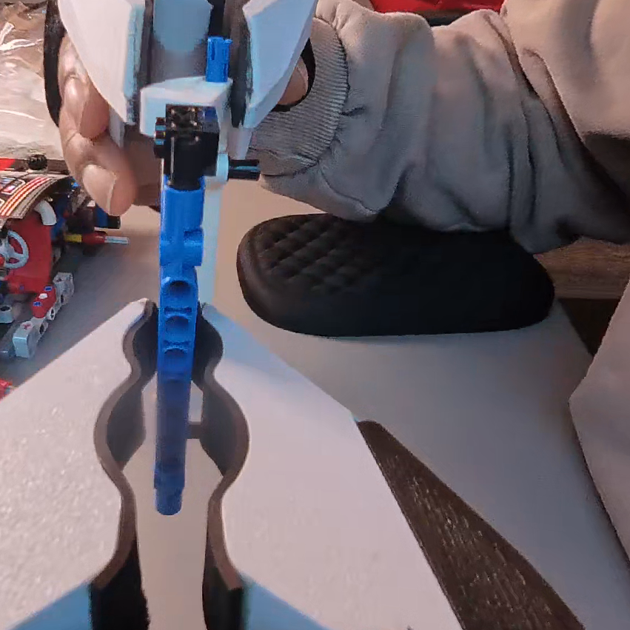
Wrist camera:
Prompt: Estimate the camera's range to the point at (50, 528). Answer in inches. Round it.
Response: The depth is 3 in.

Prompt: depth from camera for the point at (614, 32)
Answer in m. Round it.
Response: Approximately 0.35 m.

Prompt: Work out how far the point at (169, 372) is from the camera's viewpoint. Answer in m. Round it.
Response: I'd estimate 0.12 m.

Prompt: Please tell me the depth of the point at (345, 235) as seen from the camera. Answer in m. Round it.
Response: About 0.41 m.

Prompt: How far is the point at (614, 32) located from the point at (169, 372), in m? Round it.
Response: They're about 0.32 m apart.

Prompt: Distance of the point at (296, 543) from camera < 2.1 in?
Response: no

